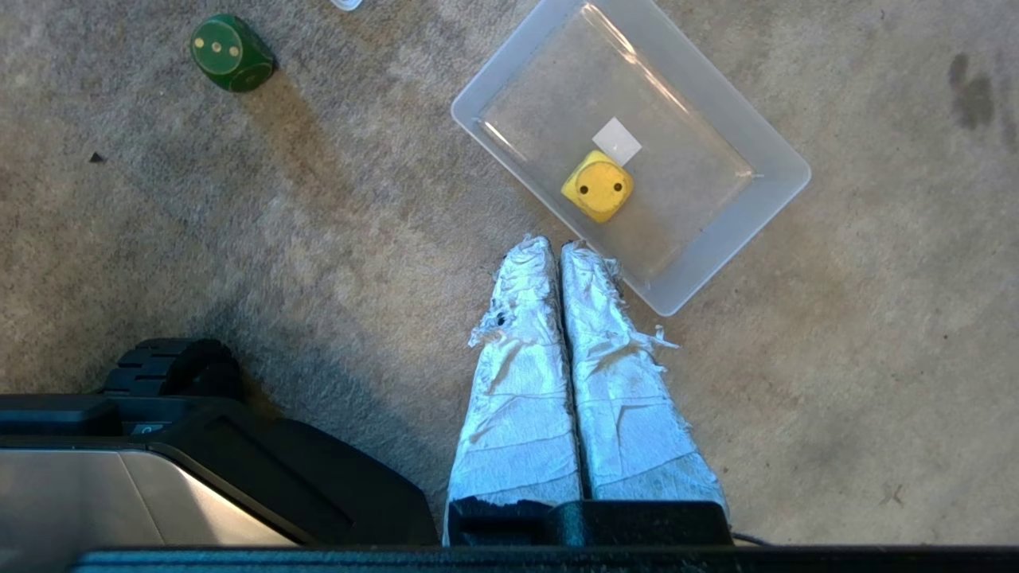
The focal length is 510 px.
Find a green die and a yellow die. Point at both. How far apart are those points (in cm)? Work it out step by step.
Green die: at (232, 54), depth ≈ 44.0 cm
Yellow die: at (599, 184), depth ≈ 45.4 cm
Offset in the image plane ≈ 34.0 cm
Depth offset = 45.4 − 44.0 = 1.4 cm
Straight-line distance = √(offset in the image plane² + depth offset²) = √(34.0² + 1.4²) = 34.0 cm
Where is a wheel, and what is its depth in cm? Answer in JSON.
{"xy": [185, 367], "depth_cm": 45.6}
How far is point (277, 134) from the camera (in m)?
0.501
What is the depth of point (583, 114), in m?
0.492
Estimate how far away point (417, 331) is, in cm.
53.7
